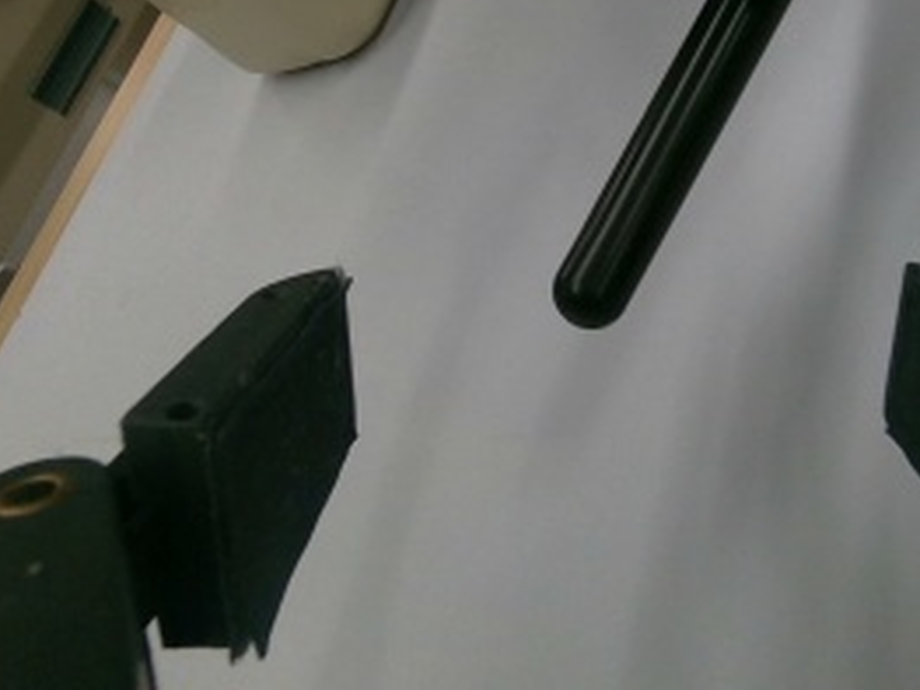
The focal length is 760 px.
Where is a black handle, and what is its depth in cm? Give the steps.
Position in the image: (694, 103)
Edge pixels: (641, 127), (702, 160)
Size in the image = sqrt((702 - 641)^2 + (160 - 127)^2) = 69 px
True size: about 1.1 cm
Distance = focal length * true size / size in the image = 760 * 1.1 / 69 = 12.1 cm
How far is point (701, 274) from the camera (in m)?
0.165
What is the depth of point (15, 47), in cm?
123.3
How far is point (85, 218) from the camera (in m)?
0.361
